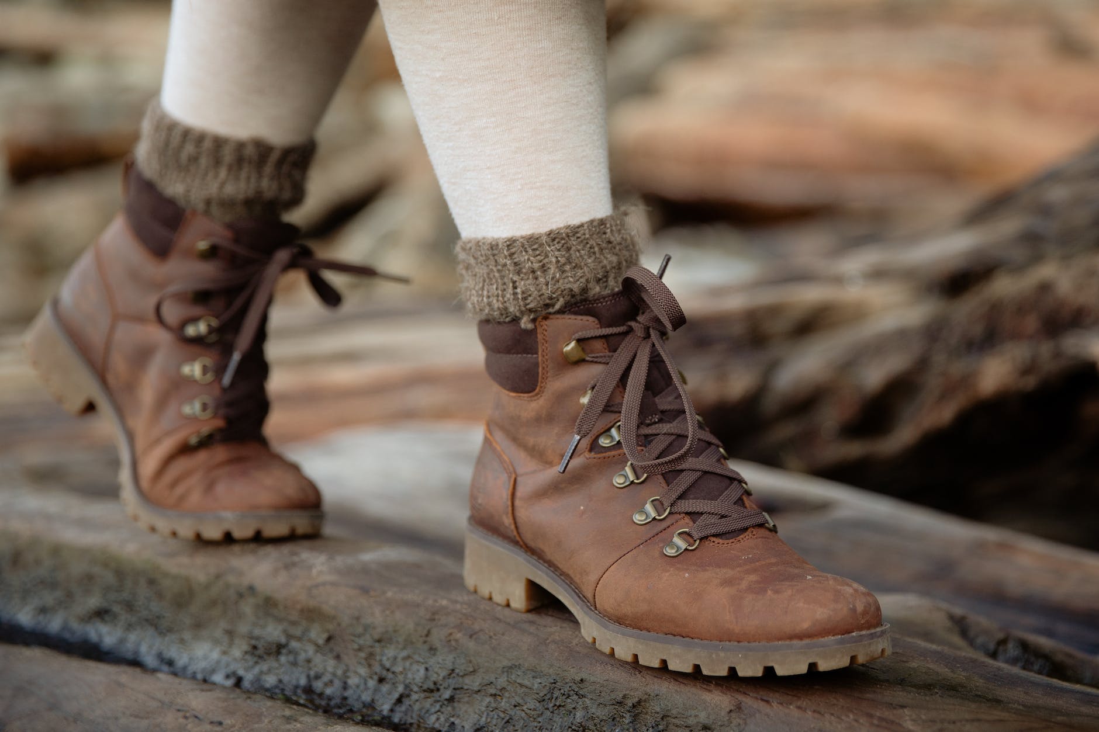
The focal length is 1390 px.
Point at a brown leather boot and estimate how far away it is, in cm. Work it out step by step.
Pixel: (640, 505)
Endpoints: (481, 323), (795, 673)
Size in the image = sqrt((795 - 481)^2 + (673 - 323)^2) = 470 px
Actual size: about 27.0 cm
Distance = focal length * actual size / size in the image = 1390 * 27.0 / 470 = 79.9 cm
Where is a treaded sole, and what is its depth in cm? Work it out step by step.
Pixel: (645, 646)
Endpoints: (464, 574), (882, 656)
Size in the image = sqrt((882 - 464)^2 + (656 - 574)^2) = 426 px
Actual size: about 23.5 cm
Distance = focal length * actual size / size in the image = 1390 * 23.5 / 426 = 76.7 cm
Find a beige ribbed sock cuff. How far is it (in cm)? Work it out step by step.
Pixel: (544, 269)
Endpoints: (460, 289), (639, 247)
Size in the image = sqrt((639 - 460)^2 + (289 - 247)^2) = 184 px
Actual size: about 10.5 cm
Distance = focal length * actual size / size in the image = 1390 * 10.5 / 184 = 79.3 cm
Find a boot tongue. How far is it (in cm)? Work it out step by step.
Pixel: (654, 386)
Endpoints: (601, 298), (733, 537)
Size in the image = sqrt((733 - 601)^2 + (537 - 298)^2) = 273 px
Actual size: about 15.9 cm
Distance = focal length * actual size / size in the image = 1390 * 15.9 / 273 = 81.0 cm
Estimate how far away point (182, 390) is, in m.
0.960
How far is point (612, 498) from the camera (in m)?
0.806
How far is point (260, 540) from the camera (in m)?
0.968
